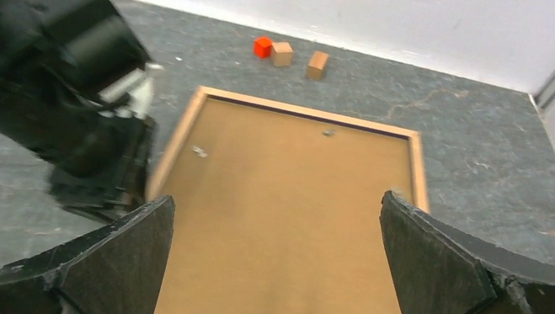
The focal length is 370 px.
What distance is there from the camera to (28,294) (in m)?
0.06

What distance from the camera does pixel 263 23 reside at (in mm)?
719

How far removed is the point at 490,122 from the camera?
0.61 m

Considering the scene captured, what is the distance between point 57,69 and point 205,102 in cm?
31.4

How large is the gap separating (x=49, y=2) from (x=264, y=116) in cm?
34.3

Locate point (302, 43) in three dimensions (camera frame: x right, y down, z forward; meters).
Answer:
(0.048, -0.217, 0.696)

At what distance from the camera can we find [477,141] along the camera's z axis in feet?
1.88

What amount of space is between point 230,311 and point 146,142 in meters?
0.18

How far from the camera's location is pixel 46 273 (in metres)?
0.07

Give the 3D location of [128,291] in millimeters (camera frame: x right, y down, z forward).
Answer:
(-42, 38, 103)

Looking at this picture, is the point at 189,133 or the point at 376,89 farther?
the point at 376,89

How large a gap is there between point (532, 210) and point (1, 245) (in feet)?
2.12

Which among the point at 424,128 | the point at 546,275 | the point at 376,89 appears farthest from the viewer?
the point at 376,89

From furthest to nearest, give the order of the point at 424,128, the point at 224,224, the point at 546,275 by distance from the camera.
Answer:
the point at 424,128 > the point at 224,224 > the point at 546,275

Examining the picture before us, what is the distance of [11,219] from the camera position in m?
0.39

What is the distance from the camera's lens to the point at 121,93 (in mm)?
329

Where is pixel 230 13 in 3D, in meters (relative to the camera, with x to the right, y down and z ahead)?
(-0.093, -0.285, 0.724)

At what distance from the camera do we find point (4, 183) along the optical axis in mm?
418

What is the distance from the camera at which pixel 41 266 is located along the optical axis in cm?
7.7

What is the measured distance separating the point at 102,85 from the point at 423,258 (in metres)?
0.24

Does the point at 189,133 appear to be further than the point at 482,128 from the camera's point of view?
No

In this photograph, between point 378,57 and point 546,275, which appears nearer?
point 546,275

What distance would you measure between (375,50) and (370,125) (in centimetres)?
22.8
